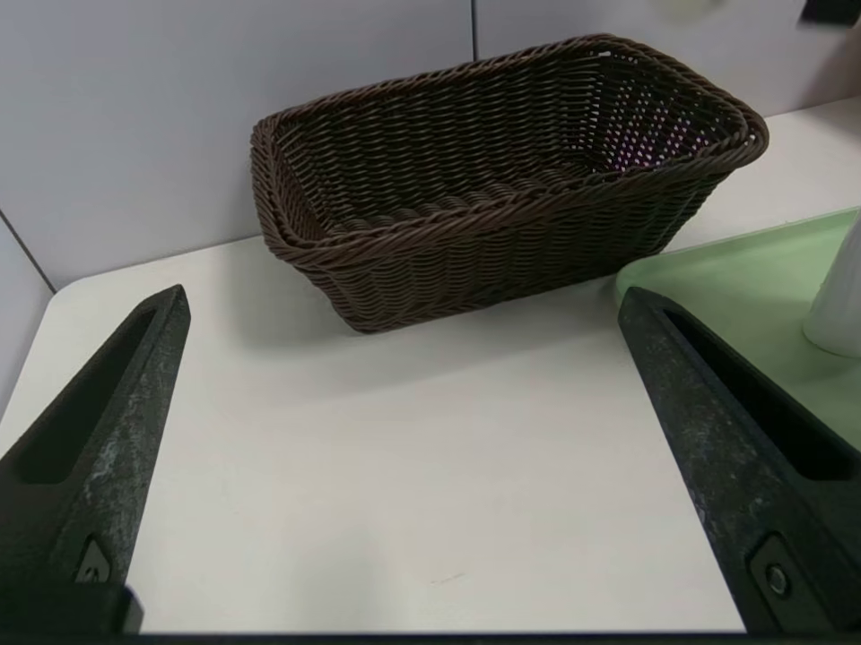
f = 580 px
[INFO] length of the dark basket: 29.2 centimeters
